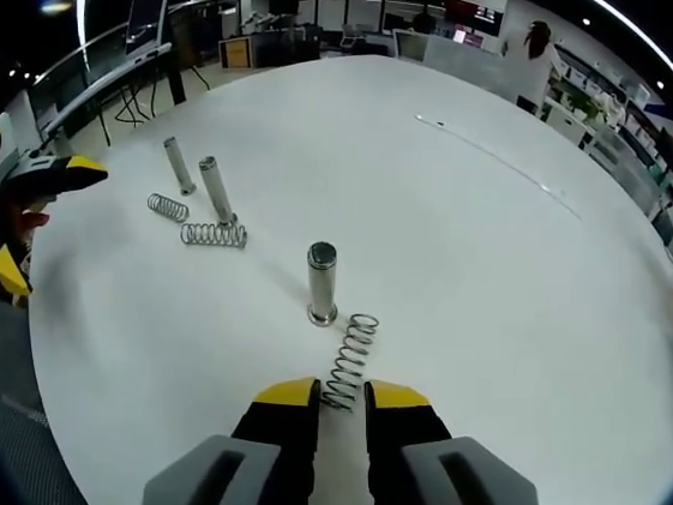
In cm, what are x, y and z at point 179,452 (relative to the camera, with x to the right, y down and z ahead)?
(-8.8, 10.8, 8.6)

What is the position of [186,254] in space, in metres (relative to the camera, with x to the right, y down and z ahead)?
(-0.112, 0.000, 0.167)

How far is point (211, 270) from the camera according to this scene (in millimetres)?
160

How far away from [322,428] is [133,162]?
0.394 m

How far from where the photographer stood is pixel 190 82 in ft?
11.561

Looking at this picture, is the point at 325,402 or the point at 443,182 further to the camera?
the point at 443,182

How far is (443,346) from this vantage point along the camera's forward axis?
0.439 feet

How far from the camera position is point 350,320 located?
0.141 m

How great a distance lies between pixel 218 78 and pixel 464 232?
4976mm

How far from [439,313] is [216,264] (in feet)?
0.499

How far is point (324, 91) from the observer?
39.5 cm

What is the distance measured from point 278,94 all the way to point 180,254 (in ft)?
1.192

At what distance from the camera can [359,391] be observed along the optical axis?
0.118m

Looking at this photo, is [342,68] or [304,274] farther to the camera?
[342,68]

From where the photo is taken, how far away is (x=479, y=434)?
9.9cm

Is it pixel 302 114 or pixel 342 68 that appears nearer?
pixel 302 114

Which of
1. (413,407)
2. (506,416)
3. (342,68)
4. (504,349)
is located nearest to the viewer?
(413,407)

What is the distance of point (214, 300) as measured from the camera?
0.479 ft

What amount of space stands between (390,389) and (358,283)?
0.075 m

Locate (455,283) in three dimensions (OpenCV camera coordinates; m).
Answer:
(0.082, 0.020, 0.161)

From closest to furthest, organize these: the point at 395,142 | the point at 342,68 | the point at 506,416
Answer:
the point at 506,416 < the point at 395,142 < the point at 342,68

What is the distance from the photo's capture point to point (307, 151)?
25.3cm

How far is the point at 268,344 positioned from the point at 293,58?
5.318 metres
